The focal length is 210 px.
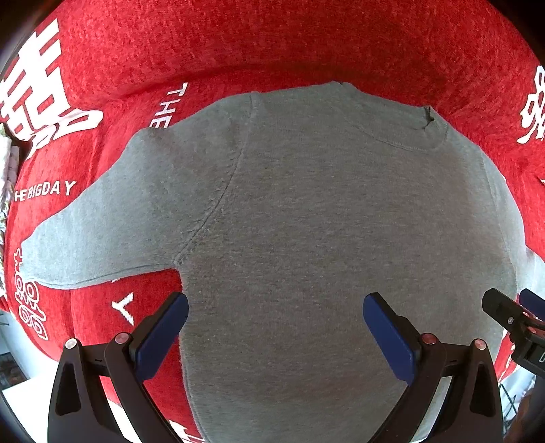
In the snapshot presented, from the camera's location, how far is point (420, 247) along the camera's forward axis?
14.0cm

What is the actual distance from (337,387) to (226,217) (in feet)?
0.50

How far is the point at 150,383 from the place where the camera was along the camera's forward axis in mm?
133

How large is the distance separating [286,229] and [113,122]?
0.902 feet

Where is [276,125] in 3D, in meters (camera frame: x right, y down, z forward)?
(0.003, -0.088, 0.160)

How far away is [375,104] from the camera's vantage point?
0.17 metres

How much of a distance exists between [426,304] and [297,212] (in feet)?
0.44

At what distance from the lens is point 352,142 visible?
15.4cm

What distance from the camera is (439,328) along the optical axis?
12.8cm

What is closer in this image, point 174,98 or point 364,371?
point 364,371

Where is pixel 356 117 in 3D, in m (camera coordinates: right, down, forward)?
(0.075, -0.103, 0.159)

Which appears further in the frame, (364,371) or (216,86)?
(216,86)

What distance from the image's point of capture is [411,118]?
6.51 inches

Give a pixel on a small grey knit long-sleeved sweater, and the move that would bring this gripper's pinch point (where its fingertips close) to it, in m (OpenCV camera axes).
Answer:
(307, 218), offset (0.023, -0.043, 0.011)

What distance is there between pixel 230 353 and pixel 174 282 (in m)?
0.07

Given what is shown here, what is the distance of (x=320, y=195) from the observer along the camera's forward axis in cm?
14.6

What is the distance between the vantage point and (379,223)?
14.1cm

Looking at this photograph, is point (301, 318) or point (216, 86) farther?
point (216, 86)
